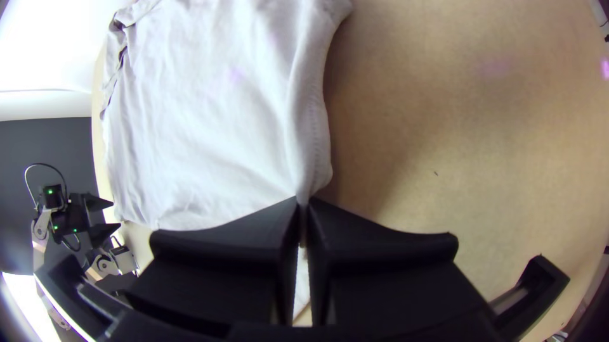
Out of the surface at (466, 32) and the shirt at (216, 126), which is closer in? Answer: The surface at (466, 32).
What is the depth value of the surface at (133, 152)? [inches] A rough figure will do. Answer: 12 inches.
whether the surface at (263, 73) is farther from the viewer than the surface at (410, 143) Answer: Yes.
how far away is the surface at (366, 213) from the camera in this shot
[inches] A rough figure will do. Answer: 6 inches.
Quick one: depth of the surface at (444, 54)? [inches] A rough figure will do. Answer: 4 inches.
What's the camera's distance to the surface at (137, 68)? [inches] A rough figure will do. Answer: 11 inches.
